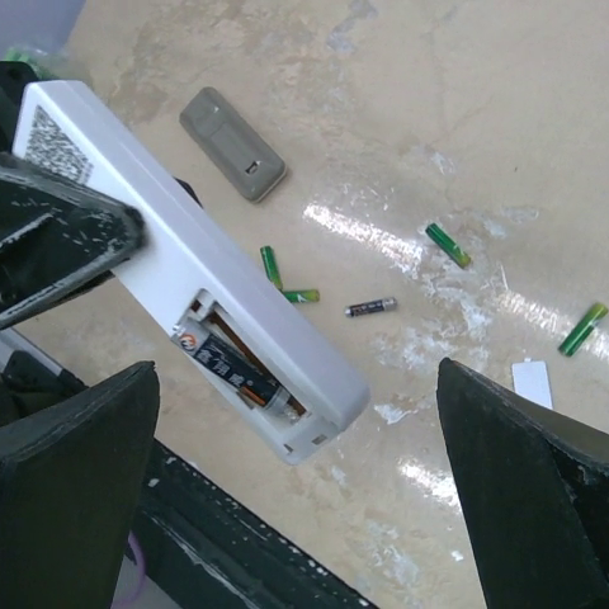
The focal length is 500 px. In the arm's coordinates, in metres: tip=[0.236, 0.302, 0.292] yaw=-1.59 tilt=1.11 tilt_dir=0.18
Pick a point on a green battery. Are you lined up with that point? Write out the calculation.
Green battery: at (596, 314)
Spot straight below the gripper: (295, 372)
Offset right in the image ≈ 0.124 m
Offset up in the image ≈ 0.055 m
Image right, in the arm's axes = (cos(yaw), sin(yaw)) = (cos(-1.59), sin(-1.59)) = (-0.019, -1.000)
Image up, in the arm's axes = (-sin(yaw), cos(yaw)) = (1.000, -0.019)
Move = offset right × image right + offset up × image up = 0.124 × (-0.019, -1.000) + 0.055 × (1.000, -0.019) = (0.053, -0.125) m
Goal = tip + move = (0.236, 0.302) + (0.053, -0.125) = (0.289, 0.177) m
Distance to move = √(0.053² + (-0.125)²) = 0.136 m
Lined up (within 0.02 m)? 0.136 ≥ 0.02, so no
